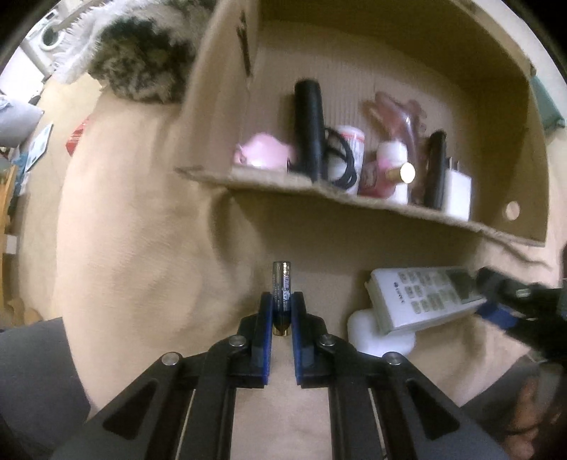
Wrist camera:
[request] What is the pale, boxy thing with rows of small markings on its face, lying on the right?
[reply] It is a white and grey rectangular device with what look like rows of buttons and a dark panel at one end.
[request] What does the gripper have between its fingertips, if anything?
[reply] A small dark cylinder with a shiny end, which looks like a battery, is between the fingertips.
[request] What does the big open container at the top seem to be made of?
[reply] It seems to be made of cardboard.
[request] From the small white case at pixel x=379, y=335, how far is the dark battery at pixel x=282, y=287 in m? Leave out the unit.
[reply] 0.071
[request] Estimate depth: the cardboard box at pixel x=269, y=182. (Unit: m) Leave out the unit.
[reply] 0.058
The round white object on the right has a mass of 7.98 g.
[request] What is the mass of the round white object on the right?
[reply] The round white object has a mass of 7.98 g.
